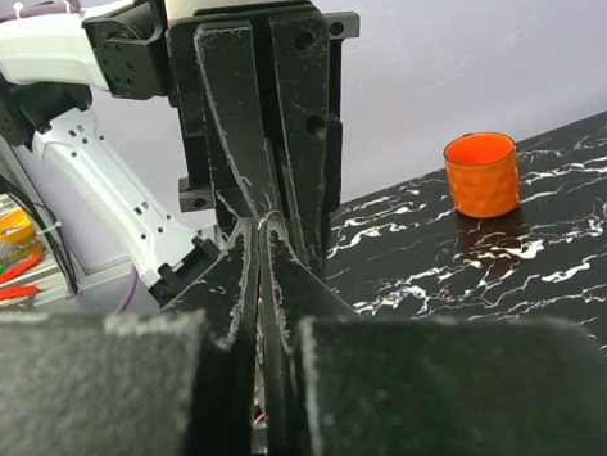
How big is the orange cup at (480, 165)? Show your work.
Real size ≈ 11.2 cm
Opposite edges: (477, 134), (487, 217)
Size in the image = sqrt((487 - 477)^2 + (217 - 134)^2) = 84 px
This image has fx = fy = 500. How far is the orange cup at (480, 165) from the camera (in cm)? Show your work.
Depth = focal length * real size / size in the image = 500 * 11.2 / 84 = 66.7 cm
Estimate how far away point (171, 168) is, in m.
0.816
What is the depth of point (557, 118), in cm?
85.0
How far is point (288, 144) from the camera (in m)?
0.189
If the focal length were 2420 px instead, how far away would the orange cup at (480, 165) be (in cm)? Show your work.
Depth = focal length * real size / size in the image = 2420 * 11.2 / 84 = 322.7 cm
